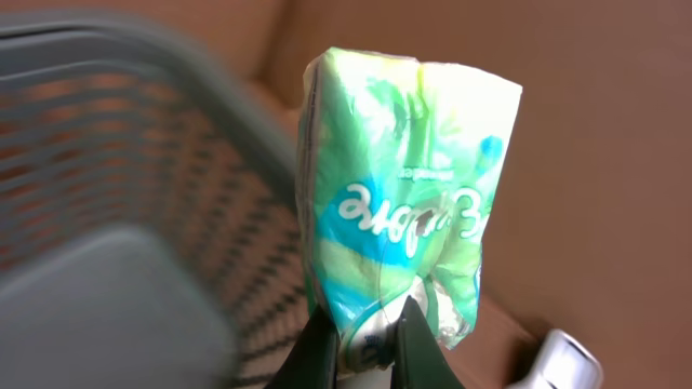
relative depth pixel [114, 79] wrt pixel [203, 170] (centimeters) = -5
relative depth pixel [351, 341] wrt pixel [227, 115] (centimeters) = -17
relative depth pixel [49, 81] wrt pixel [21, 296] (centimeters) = -11
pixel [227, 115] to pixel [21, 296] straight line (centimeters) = 28
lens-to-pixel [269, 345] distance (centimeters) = 38
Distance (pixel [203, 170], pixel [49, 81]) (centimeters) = 12
